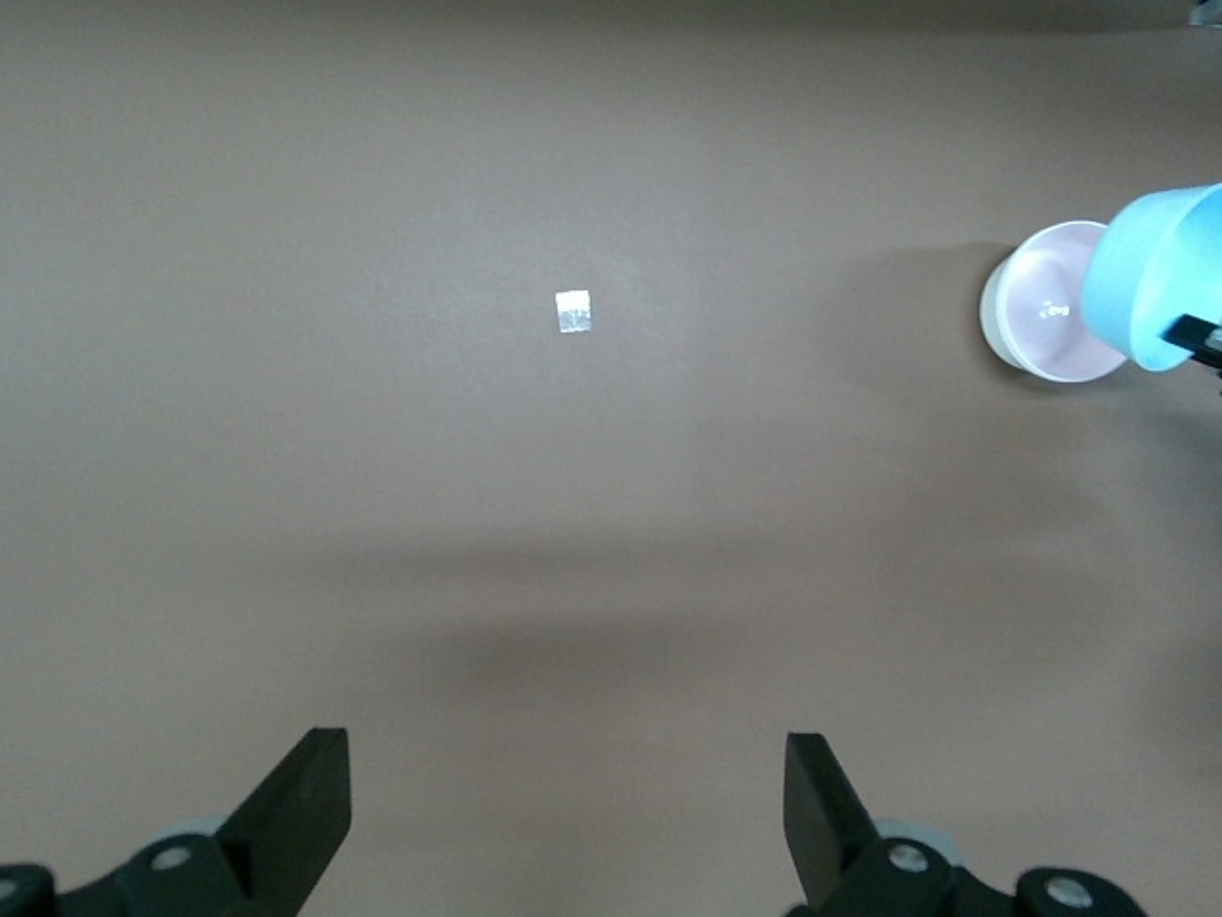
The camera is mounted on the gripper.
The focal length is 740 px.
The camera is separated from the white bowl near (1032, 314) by 0.576 metres.
